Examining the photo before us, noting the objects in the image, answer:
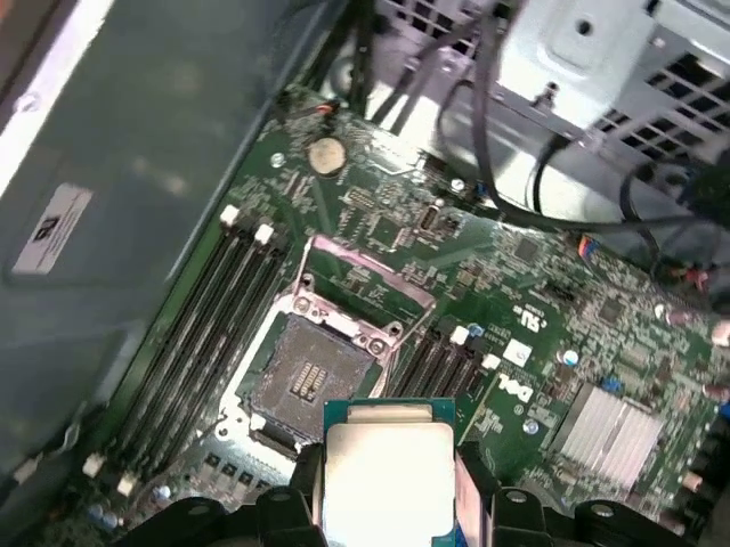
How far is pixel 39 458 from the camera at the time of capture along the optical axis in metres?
0.21

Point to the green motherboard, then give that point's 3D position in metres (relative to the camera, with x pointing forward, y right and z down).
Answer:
[570, 309], at (0.253, 0.117, 0.018)

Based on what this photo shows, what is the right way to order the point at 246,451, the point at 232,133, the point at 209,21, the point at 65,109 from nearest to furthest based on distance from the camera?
the point at 65,109 → the point at 209,21 → the point at 232,133 → the point at 246,451

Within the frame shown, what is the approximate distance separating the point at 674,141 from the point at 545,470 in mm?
190

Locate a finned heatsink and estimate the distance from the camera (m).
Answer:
(610, 433), 0.240 m

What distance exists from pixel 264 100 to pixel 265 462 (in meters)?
0.20

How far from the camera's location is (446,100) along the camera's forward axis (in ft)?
0.88

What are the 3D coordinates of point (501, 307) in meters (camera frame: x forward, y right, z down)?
(0.253, 0.077, 0.016)

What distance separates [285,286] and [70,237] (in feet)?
0.38

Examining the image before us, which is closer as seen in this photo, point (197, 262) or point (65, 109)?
point (65, 109)

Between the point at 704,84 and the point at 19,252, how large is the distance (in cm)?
26.6

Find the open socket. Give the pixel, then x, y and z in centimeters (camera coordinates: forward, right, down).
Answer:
(306, 382), at (24.8, -3.1, 5.7)

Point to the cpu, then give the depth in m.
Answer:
[388,472], 0.148 m

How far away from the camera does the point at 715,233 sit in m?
0.26

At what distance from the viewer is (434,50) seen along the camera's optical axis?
265 millimetres

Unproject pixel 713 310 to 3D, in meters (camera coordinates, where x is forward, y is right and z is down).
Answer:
(0.252, 0.198, 0.018)

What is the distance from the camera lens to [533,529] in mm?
94

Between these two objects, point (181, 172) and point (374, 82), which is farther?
point (374, 82)

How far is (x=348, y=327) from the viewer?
0.24 meters

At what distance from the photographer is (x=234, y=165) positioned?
247 millimetres

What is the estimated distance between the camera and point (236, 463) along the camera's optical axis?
0.25m
